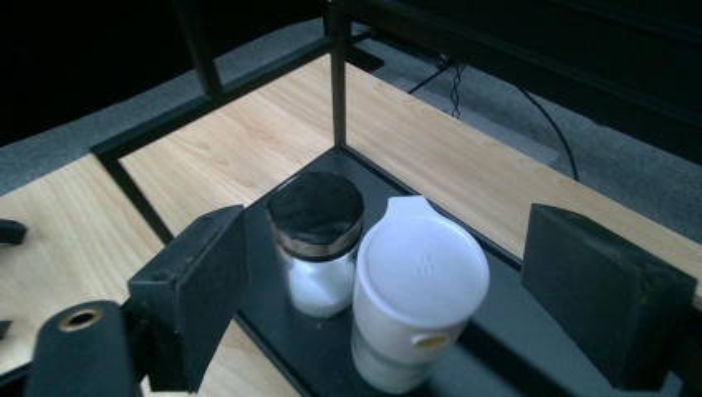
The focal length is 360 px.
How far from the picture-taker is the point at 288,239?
0.657ft

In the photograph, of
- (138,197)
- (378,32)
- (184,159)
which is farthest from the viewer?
(378,32)

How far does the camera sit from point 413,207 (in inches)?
7.20

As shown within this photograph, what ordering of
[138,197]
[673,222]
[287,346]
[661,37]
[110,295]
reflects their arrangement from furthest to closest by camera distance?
[673,222] > [110,295] > [287,346] > [138,197] > [661,37]

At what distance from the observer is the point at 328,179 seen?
0.225m

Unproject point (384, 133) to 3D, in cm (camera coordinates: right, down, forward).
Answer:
(4.2, -7.9, 43.6)

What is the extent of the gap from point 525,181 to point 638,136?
0.686ft

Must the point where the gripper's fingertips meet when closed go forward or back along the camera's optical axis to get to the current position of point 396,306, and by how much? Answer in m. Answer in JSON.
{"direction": "forward", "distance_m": 0.037}

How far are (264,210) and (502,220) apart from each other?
23.3 cm

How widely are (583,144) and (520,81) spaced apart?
138.4 centimetres

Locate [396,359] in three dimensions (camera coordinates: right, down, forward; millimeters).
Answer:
(23, 81, 179)

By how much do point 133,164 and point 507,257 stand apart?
39.8 cm

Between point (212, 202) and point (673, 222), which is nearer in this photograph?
point (212, 202)

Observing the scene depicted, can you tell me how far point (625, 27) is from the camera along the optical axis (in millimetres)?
163

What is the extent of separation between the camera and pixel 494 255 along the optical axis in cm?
31.5

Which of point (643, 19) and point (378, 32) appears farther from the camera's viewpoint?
point (378, 32)

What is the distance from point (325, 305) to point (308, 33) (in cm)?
167.5

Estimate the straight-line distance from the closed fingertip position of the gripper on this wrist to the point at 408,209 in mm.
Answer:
73

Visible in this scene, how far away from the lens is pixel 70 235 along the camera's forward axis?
0.339 metres

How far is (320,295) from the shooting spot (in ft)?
0.819

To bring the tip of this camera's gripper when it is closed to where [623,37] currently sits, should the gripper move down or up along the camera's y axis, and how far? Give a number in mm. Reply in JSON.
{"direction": "up", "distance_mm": 81}

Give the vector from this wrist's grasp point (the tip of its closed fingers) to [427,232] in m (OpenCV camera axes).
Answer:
(0.028, 0.010, 0.061)

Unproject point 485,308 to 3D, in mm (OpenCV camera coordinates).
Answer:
(107, 87, 284)

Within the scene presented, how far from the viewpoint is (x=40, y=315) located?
0.951 feet

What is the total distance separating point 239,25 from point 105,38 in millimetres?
516

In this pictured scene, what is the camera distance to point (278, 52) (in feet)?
5.257
